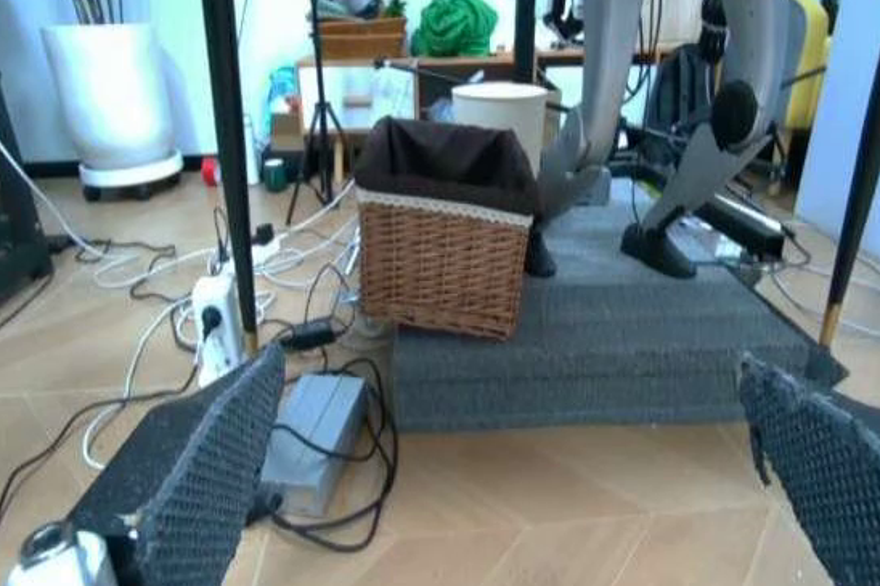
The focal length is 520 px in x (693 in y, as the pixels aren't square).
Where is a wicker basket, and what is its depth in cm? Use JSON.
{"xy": [442, 262], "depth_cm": 90.4}
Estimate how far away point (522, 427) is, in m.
0.953
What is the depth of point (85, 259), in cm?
162.0
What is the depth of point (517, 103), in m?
1.230
